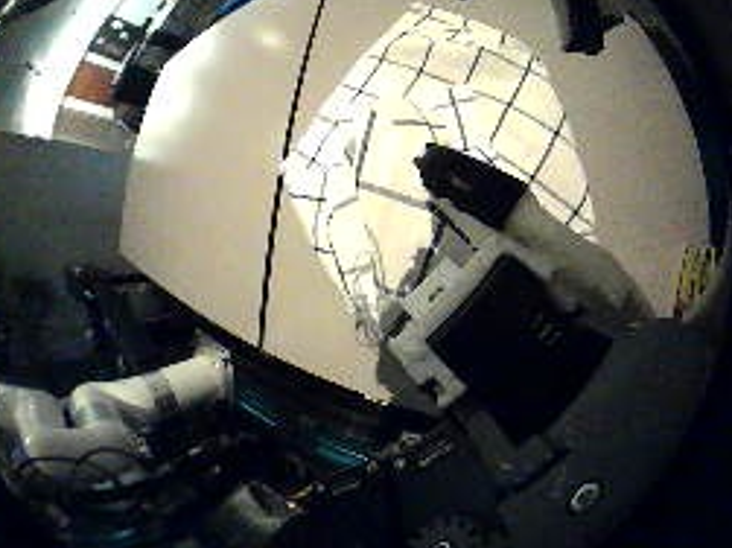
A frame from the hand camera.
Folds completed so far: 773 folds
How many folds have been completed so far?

773 folds have been completed so far.

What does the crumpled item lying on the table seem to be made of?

Fabric

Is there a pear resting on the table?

No, there isn't.

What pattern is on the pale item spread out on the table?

It has a grid of thin dark lines on a pale background.

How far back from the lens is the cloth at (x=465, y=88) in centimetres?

18.3 cm.

